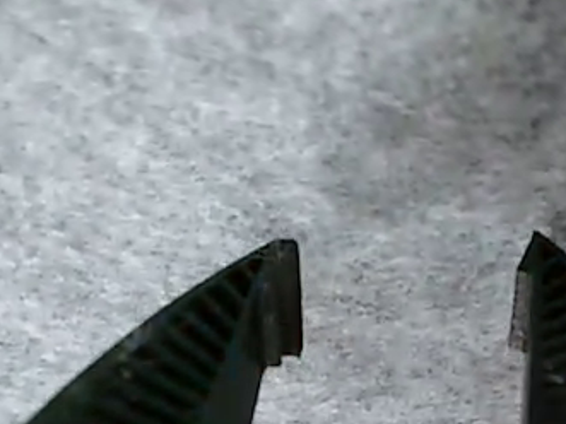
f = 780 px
depth to the spot at <537, 207>: 0.120 m
distance between the spot at <416, 276> and the spot at <419, 382>: 0.034 m
3D distance between the spot at <537, 207> and the spot at <187, 370>: 0.059 m
camera-nearest of the spot at <416, 276> and the spot at <556, 197>: The spot at <556, 197>
